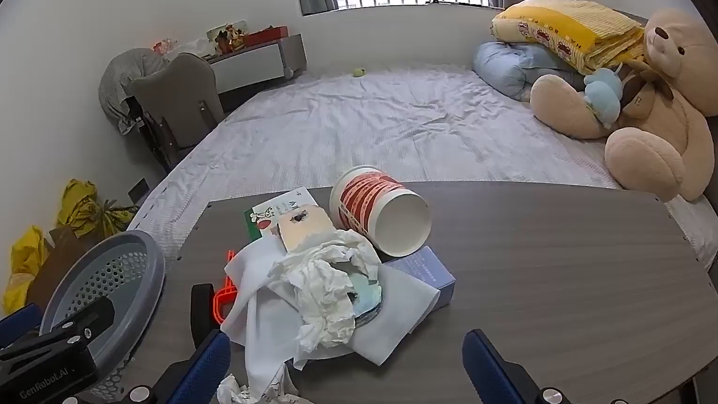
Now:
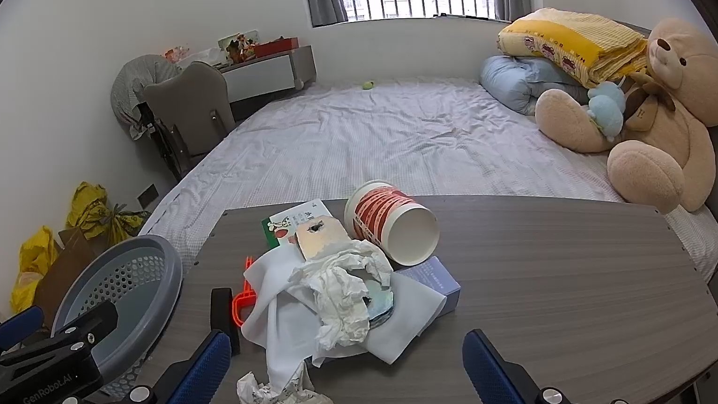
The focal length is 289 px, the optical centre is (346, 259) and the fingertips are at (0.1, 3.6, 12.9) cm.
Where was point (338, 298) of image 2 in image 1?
[320, 294]
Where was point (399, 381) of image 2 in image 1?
[390, 383]
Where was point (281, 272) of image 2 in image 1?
[260, 266]
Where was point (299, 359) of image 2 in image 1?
[279, 361]
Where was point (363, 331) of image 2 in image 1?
[347, 331]
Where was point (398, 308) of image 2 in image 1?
[386, 304]
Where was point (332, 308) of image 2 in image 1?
[314, 306]
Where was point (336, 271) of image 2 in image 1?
[318, 264]
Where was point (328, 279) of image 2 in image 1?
[309, 273]
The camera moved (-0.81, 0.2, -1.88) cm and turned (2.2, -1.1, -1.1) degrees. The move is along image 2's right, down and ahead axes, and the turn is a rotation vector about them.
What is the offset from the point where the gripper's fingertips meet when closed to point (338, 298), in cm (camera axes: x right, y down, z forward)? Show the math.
Same point in image 1: (320, 294)
Lens distortion: small
Corrected for the turn = (320, 294) rotated by (-2.2, 1.1, 1.1) degrees = (325, 305)
Shift in x = 325 - 338 = -13 px
Pixels from centre = 325 - 346 = -21 px
Depth = (focal length * move right - pixels from centre * move ahead) / shift = (289 * (-0.81) - (-21) * (-1.88)) / (-13) = (-234.09 - 39.48) / (-13) = -273.57 / (-13) = 21.0 cm
Right of the camera = (x - centre x) * depth / focal length = (338 - 346) * 21.0 / 289 = -0.6 cm
Down from the camera = (y - centre y) * depth / focal length = (298 - 259) * 21.0 / 289 = 2.8 cm
Offset = (right, down, depth) - fingertips = (-0.6, 2.8, 21.0) - (0.1, 3.6, 12.9) = (-0.7, -0.8, 8.1) cm
Between the fingers? no
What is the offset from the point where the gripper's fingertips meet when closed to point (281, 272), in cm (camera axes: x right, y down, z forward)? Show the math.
Same point in image 1: (260, 266)
Lens distortion: too large to triangulate
Depth by eye: about 24.9 cm
Right of the camera = (x - centre x) * depth / focal length = (281 - 346) * 24.9 / 289 = -5.6 cm
Down from the camera = (y - centre y) * depth / focal length = (272 - 259) * 24.9 / 289 = 1.1 cm
Offset = (right, down, depth) - fingertips = (-5.6, 1.1, 24.9) - (0.1, 3.6, 12.9) = (-5.7, -2.5, 12.0) cm
Between the fingers? no
